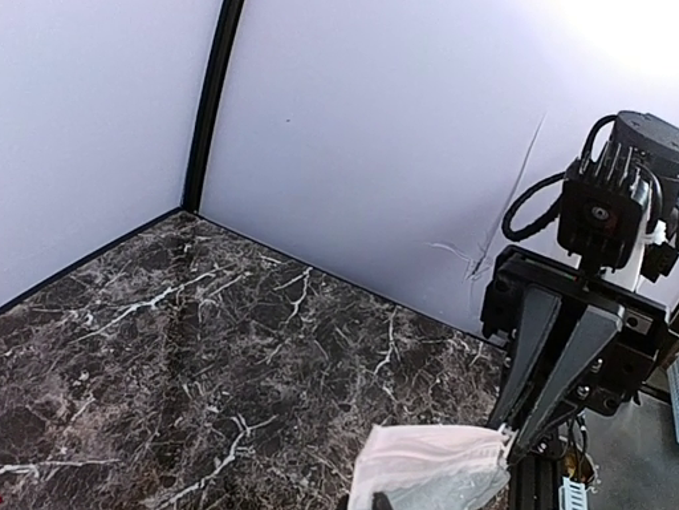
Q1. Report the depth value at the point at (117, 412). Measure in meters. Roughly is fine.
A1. 0.45 m.

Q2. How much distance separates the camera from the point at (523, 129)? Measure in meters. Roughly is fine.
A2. 0.70 m.

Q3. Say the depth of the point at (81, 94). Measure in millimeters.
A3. 550 mm.

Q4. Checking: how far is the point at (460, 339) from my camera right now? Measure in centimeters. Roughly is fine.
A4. 77 cm.

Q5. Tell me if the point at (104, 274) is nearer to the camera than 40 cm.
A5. Nope.

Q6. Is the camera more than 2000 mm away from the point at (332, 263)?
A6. Nope.

